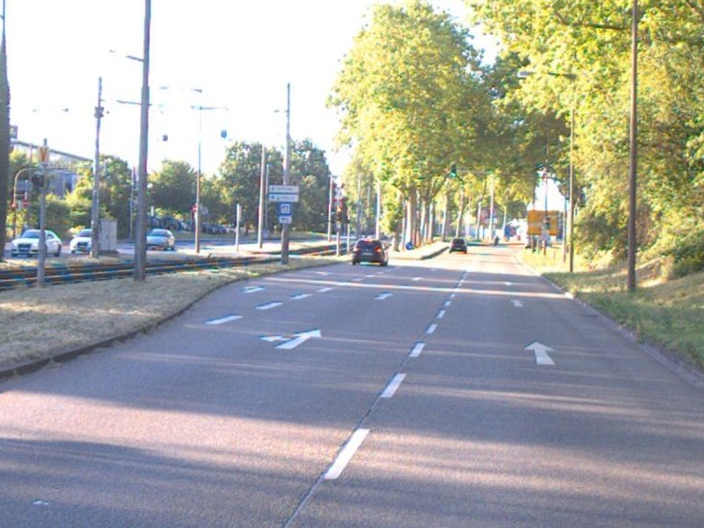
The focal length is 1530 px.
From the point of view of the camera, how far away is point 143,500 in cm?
886

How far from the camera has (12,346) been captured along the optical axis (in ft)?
58.3

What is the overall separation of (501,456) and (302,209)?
59.2 m

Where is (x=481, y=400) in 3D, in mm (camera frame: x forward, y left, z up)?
(16036, -1340, -1346)

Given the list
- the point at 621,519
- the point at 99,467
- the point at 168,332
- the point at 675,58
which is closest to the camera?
the point at 621,519

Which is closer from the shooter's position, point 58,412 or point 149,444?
point 149,444

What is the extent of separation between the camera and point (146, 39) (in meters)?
40.5

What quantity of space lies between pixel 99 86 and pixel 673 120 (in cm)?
3164

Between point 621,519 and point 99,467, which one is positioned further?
point 99,467

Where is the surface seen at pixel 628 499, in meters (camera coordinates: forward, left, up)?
(9.89, -1.76, -1.42)

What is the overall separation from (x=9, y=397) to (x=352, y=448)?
12.5 ft

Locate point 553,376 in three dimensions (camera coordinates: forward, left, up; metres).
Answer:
(19.17, -2.49, -1.33)

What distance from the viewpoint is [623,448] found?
1244 cm

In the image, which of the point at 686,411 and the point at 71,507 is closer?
the point at 71,507

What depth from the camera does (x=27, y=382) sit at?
50.4 feet

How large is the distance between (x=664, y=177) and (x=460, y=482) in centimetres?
4182

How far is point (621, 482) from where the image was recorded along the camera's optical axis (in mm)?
10573

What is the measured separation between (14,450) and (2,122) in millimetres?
47246

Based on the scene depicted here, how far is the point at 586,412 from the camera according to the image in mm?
15119

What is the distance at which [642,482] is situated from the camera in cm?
1063

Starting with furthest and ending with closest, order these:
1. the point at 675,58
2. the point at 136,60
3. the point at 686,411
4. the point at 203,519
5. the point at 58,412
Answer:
the point at 675,58 > the point at 136,60 > the point at 686,411 > the point at 58,412 > the point at 203,519

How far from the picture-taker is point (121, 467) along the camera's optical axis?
1004 centimetres

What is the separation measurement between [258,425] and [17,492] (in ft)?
13.5
